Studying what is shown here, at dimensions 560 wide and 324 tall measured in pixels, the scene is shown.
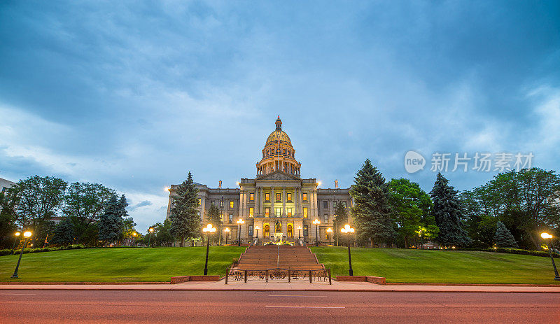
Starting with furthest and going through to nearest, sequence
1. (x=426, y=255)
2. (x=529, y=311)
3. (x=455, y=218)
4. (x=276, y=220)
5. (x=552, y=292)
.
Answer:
(x=276, y=220) > (x=455, y=218) > (x=426, y=255) > (x=552, y=292) > (x=529, y=311)

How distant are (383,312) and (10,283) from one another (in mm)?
22627

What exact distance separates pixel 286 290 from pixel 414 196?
3823 cm

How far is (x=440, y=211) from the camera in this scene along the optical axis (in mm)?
45375

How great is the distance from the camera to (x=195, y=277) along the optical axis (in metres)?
20.2

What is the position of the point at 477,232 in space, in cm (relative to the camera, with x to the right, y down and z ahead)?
(3586, 1287, 4988)

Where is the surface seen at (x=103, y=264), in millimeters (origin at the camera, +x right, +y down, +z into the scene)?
(-18512, 10777, 28703)

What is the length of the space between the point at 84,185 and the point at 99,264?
37.4 m

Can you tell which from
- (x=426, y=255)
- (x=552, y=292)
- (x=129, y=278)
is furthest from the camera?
(x=426, y=255)

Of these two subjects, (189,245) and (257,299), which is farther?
(189,245)

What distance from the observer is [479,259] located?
107 feet

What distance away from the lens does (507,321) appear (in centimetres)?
789

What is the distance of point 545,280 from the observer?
2036 centimetres

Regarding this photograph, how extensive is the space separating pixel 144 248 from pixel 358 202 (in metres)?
32.7

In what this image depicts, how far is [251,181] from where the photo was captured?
7062cm

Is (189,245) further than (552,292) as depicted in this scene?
Yes

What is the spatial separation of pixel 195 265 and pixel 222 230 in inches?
1694

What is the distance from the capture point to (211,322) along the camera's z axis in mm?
7461

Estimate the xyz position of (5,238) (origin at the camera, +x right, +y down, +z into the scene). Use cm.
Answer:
(-4378, 1219, 4378)

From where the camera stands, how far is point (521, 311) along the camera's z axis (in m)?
9.40

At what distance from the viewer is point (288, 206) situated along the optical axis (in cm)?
6569

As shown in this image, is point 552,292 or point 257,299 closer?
point 257,299

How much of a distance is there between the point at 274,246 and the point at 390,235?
57.3ft
